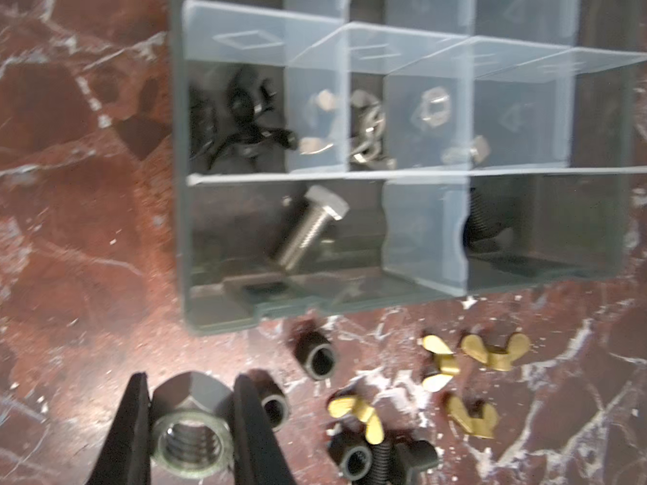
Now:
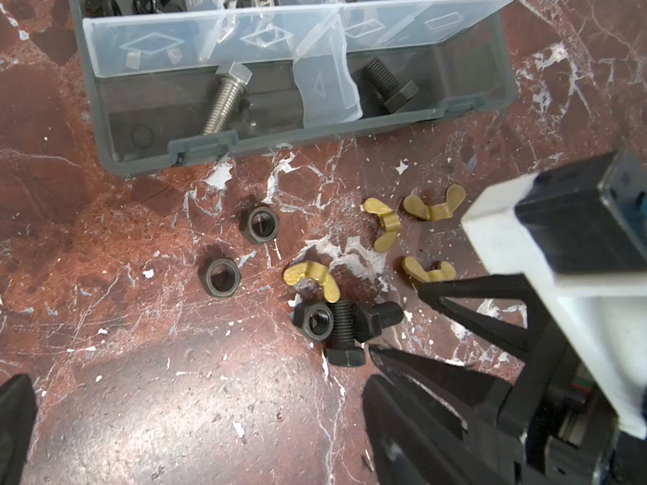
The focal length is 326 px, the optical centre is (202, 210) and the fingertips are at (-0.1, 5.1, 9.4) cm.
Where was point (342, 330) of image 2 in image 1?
[378, 474]
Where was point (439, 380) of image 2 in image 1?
out of view
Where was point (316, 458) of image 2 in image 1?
out of view
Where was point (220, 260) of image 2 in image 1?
[273, 396]
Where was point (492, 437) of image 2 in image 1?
out of view
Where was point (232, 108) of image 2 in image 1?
[314, 238]
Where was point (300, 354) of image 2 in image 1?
[328, 481]
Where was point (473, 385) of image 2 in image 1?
out of view
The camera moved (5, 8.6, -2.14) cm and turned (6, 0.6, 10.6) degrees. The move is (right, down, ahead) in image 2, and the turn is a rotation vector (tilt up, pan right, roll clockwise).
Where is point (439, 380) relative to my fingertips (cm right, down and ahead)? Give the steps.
Same point in image 1: out of view, so can't triangulate
Depth by eye: about 16.6 cm
Right of the camera: about 12.1 cm
Down from the camera: about 8.1 cm
Offset = (right, down, depth) - fingertips = (12.1, 8.1, 16.6) - (-0.1, 5.1, 9.4) = (12.2, 3.0, 7.2) cm
Between the fingers? no
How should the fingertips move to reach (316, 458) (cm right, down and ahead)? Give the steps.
Same point in image 1: out of view, so can't triangulate
Depth by eye: about 22.7 cm
Right of the camera: about 8.0 cm
Down from the camera: about 16.2 cm
Offset = (right, down, depth) - fingertips = (8.0, 16.2, 22.7) - (-0.1, 5.1, 9.4) = (8.1, 11.1, 13.3) cm
Between the fingers? no
